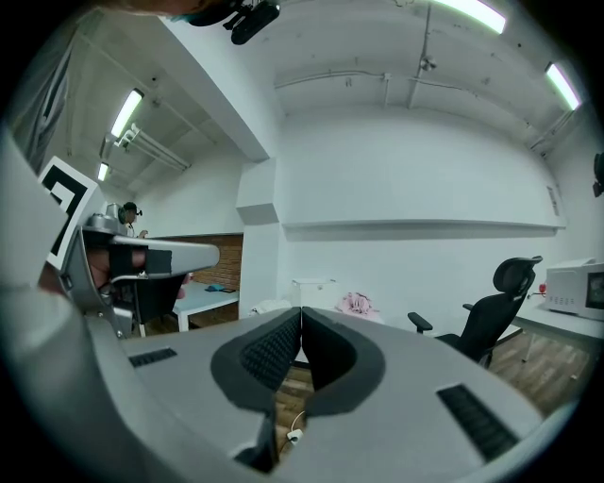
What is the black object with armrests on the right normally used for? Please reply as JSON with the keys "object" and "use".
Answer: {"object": "office chair", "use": "sitting on, usually at a desk"}
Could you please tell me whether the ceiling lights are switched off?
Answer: No, they are on.
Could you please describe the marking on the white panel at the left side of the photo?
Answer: A black, square-cornered geometric pattern
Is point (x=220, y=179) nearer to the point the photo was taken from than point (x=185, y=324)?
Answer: No.
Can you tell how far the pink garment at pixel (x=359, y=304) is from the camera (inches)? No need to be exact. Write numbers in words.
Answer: Forty-three inches.
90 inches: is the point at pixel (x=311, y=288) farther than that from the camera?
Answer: No.
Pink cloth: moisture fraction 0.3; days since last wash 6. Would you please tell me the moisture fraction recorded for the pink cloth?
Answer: 0.3
